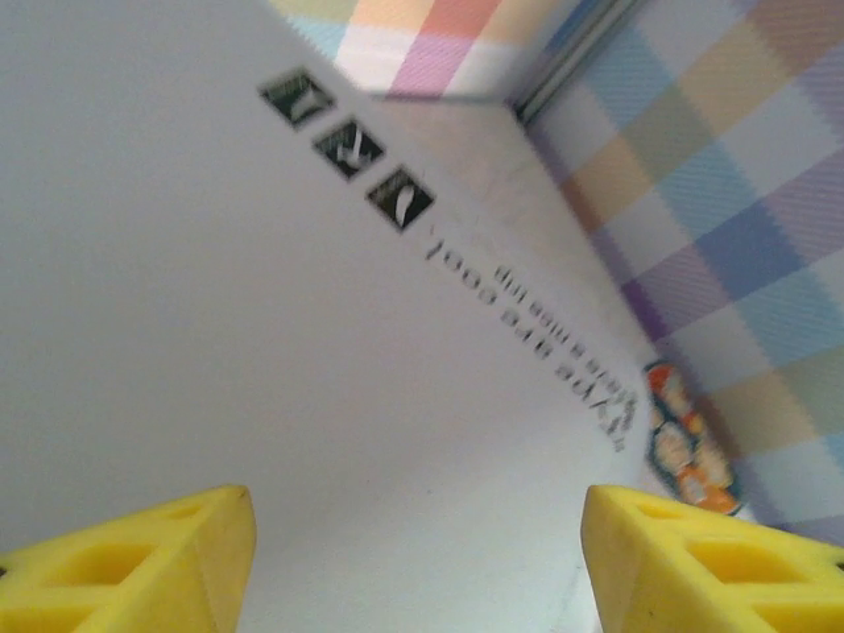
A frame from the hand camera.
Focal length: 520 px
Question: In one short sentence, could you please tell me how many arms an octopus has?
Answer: An octopus has eight arms.

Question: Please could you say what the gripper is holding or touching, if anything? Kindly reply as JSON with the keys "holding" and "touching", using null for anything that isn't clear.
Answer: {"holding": null, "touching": null}

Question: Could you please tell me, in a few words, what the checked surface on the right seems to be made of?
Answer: Woven fabric

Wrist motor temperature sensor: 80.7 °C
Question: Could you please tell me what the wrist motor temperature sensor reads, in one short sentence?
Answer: The wrist motor temperature sensor reads 80.7 °C.

Question: How far away along the pointing direction is the spot at (264, 330) from the gripper fingertips?
Answer: 77 mm

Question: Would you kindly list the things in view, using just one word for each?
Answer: gripper, panel, cloth, lettering

Question: In order to align with the spot at (264, 330), should the arm translate left or right?
Answer: left

